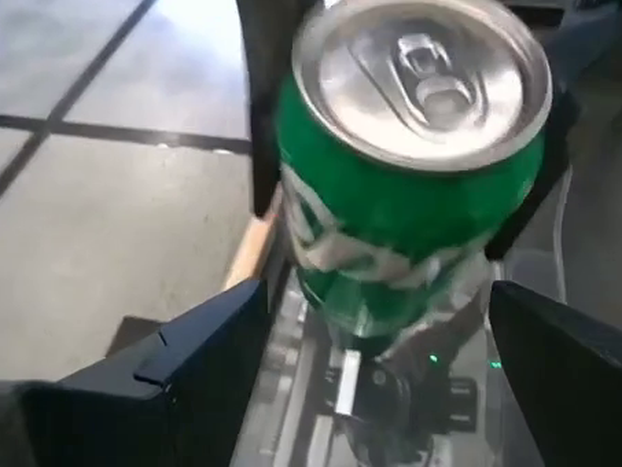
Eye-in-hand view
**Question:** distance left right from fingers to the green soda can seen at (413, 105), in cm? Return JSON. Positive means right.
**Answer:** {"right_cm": 0.5}

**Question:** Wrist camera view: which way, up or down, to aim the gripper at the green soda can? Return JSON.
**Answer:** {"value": "up"}

